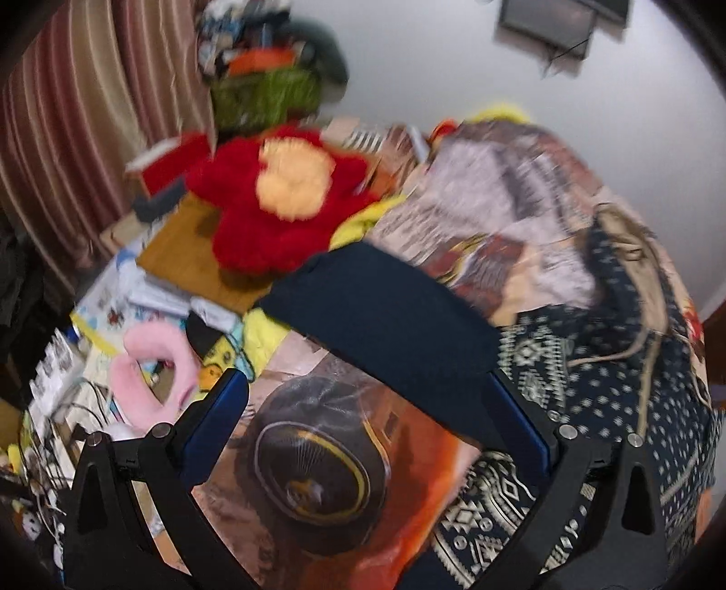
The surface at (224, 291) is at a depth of 36.7 cm.
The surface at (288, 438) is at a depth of 16.5 cm.
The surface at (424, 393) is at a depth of 21.0 cm.
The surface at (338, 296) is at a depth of 23.1 cm.
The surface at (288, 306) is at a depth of 22.4 cm.
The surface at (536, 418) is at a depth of 7.4 cm.
